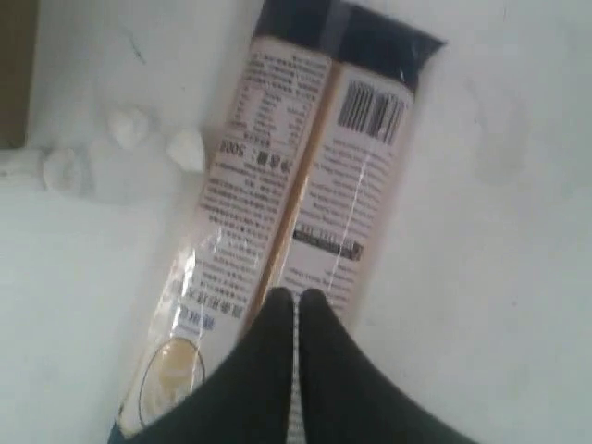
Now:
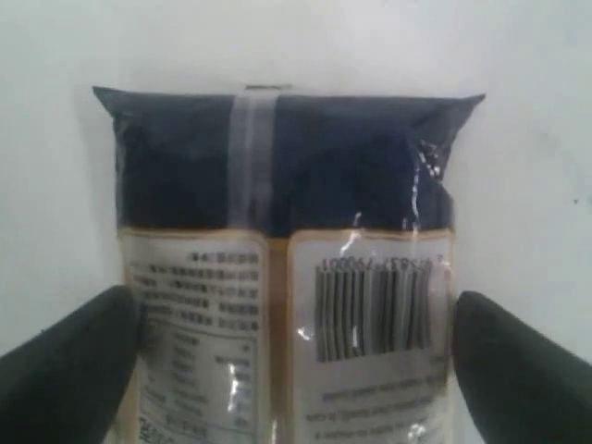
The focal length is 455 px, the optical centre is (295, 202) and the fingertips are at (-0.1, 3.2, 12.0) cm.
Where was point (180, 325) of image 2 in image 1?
[271, 89]
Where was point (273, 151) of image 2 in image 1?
[348, 21]
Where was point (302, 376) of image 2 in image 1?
[327, 129]
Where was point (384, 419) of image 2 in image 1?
[358, 164]
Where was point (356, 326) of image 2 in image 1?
[361, 116]
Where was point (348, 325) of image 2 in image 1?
[358, 114]
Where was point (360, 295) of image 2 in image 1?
[368, 103]
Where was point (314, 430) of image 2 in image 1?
[325, 155]
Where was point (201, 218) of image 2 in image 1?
[303, 39]
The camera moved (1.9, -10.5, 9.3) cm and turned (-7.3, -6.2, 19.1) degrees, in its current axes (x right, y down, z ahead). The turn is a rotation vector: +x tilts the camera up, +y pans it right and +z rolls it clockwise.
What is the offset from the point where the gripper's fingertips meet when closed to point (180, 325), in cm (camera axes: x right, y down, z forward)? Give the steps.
Match in image 1: (271, 89)
Lens distortion: small
Corrected for the turn = (271, 89) rotated by (7.3, 6.2, -19.1) degrees = (273, 33)
Parallax in y = 33 - 325 = -292 px
Pixels from centre = 33 - 202 = -169 px
Depth = (focal length * move down - pixels from centre * move ahead) / parallax = (455 * (-10.5) - (-169) * 9.3) / (-292) = (-4777.5 - (-1571.7)) / (-292) = -3205.8 / (-292) = 11.0 cm
Right of the camera = (x - centre x) * depth / focal length = (180 - 295) * 11.0 / 455 = -2.8 cm
Down from the camera = (y - centre y) * depth / focal length = (325 - 202) * 11.0 / 455 = 3.0 cm
From the fingertips = (right, down, depth) - fingertips = (-2.8, 3.0, 11.0) - (-0.1, 3.2, 12.0) = (-2.7, -0.2, -1.0) cm
If I closed now, would that point be between the fingertips? maybe
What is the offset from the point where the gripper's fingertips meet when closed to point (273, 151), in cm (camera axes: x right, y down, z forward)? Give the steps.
Match in image 1: (348, 21)
Lens distortion: small
Corrected for the turn = (348, 21) rotated by (7.3, 6.2, -19.1) degrees = (325, -68)
Parallax in y = -68 - 151 = -219 px
Pixels from centre = -68 - 202 = -270 px
Depth = (focal length * move down - pixels from centre * move ahead) / parallax = (455 * (-10.5) - (-270) * 9.3) / (-219) = (-4777.5 - (-2511)) / (-219) = -2266.5 / (-219) = 10.3 cm
Right of the camera = (x - centre x) * depth / focal length = (273 - 295) * 10.3 / 455 = -0.5 cm
Down from the camera = (y - centre y) * depth / focal length = (151 - 202) * 10.3 / 455 = -1.2 cm
From the fingertips = (right, down, depth) - fingertips = (-0.5, -1.2, 10.3) - (-0.1, 3.2, 12.0) = (-0.4, -4.4, -1.7) cm
If I closed now, would that point be between the fingertips? no
